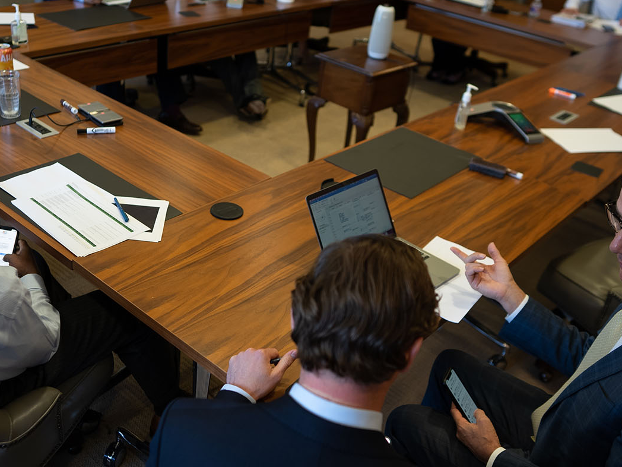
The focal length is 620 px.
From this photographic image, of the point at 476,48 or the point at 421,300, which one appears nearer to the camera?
the point at 421,300

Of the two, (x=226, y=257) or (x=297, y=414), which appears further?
(x=226, y=257)

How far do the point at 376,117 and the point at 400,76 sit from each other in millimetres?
1216

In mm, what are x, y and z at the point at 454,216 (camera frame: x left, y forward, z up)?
(-452, 1984, 54)

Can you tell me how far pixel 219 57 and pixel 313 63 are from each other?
6.31 ft

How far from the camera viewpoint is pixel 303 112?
4.59 m

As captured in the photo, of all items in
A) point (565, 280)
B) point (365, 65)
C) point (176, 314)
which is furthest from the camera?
point (365, 65)

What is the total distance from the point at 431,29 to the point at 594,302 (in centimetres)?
312

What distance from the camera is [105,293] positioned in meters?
1.52

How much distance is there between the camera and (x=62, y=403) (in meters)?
1.47

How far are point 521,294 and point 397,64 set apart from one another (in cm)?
210

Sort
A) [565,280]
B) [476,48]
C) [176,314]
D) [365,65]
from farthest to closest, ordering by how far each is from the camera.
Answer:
[476,48]
[365,65]
[565,280]
[176,314]

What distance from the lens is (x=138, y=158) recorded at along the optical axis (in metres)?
2.10

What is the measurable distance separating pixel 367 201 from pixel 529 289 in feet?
5.36

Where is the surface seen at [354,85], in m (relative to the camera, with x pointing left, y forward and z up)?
(-0.24, 3.41, 0.81)

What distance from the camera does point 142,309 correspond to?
4.69 feet

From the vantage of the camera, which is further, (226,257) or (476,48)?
(476,48)

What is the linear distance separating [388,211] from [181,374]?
984 mm

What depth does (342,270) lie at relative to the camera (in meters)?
0.92

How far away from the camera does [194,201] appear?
1903 mm

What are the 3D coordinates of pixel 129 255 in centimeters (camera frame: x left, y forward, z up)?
(47, 161, -6)

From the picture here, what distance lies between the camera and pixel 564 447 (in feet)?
4.41

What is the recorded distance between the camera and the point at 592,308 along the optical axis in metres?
2.21
